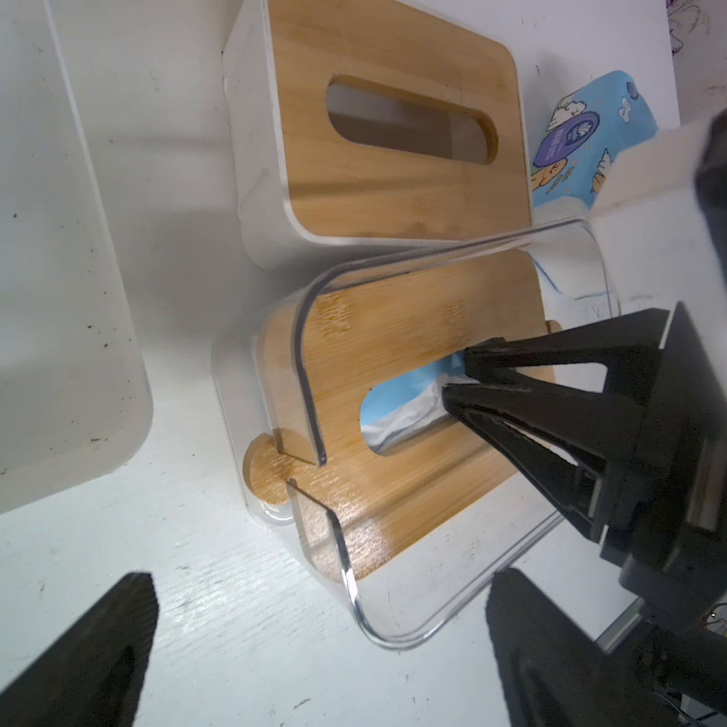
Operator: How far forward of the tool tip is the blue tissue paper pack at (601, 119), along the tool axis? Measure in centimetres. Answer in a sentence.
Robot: To be level with the blue tissue paper pack at (601, 119), the gripper must still advance 28.7 cm.
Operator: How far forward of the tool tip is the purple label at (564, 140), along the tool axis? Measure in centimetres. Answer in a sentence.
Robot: To be level with the purple label at (564, 140), the gripper must still advance 29.9 cm.
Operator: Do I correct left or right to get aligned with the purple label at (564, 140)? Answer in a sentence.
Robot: Aligning the TCP with the purple label at (564, 140) requires a shift to the right.
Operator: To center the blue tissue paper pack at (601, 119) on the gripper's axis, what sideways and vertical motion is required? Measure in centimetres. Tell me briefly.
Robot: Shift 20.8 cm to the right and 10.0 cm up.
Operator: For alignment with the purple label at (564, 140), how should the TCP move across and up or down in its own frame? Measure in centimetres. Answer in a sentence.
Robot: The gripper should go 19.1 cm to the right and 8.7 cm up.
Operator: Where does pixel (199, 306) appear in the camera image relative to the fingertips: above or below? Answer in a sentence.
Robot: In the camera image, pixel (199, 306) is above the fingertips.
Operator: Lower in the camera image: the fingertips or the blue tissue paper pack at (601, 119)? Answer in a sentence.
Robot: The fingertips are lower in the camera image.
